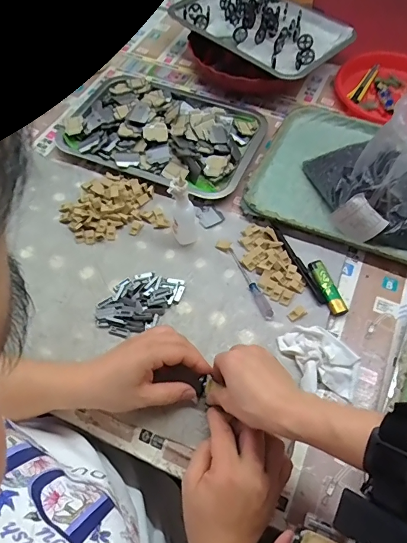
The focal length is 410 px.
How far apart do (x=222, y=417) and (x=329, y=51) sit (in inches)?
25.94

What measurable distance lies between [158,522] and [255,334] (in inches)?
9.65

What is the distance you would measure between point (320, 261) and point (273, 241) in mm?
71

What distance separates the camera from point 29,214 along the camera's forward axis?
0.62 m

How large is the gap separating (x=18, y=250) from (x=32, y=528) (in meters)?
0.42

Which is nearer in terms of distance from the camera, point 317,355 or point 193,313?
point 317,355

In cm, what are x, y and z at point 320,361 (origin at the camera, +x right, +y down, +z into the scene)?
(13.1, 10.0, 45.5)

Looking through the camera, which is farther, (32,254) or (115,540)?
(32,254)

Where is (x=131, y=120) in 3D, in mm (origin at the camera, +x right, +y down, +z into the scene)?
(-117, -245, 669)

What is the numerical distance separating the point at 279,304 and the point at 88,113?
468 millimetres

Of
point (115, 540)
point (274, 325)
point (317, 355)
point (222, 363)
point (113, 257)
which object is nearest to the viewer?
point (115, 540)

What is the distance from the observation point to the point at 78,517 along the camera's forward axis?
271 mm

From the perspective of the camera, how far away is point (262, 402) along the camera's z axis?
0.35 m

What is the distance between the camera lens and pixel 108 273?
0.56 metres

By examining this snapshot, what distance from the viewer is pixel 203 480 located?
36.1 centimetres

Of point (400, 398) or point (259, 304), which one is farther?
point (259, 304)

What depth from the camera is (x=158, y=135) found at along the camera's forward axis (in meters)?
0.66

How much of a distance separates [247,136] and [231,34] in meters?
0.23

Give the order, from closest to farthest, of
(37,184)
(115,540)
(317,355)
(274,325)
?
(115,540)
(317,355)
(274,325)
(37,184)

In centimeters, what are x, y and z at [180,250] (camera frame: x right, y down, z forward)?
(-3.3, -3.0, 58.0)

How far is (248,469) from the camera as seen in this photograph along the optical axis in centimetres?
35.6

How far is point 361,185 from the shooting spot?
1.798 feet

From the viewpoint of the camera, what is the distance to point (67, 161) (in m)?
0.68
